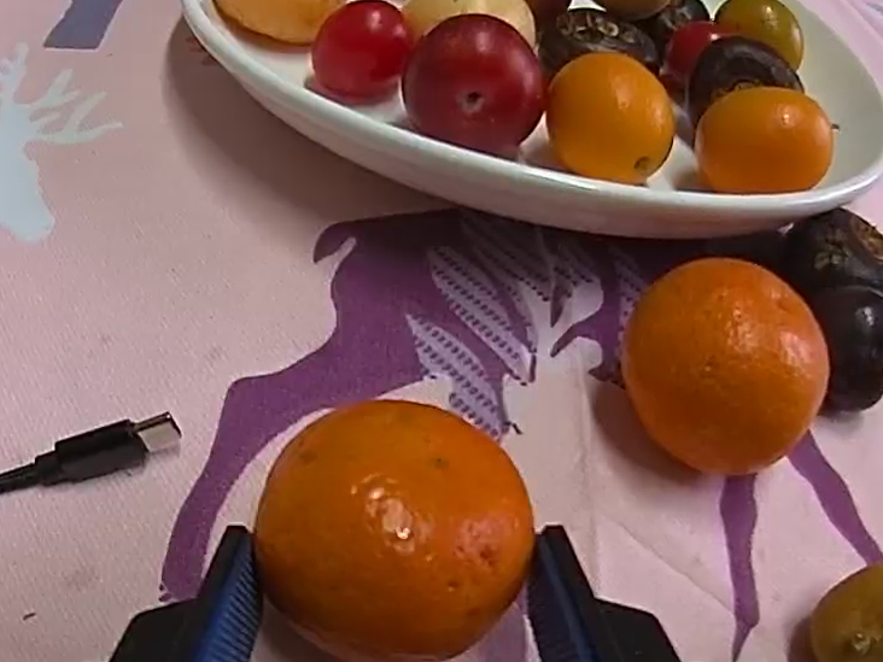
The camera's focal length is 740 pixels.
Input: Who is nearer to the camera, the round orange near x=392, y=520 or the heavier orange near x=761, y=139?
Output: the round orange
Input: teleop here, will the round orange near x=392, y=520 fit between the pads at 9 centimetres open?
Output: yes
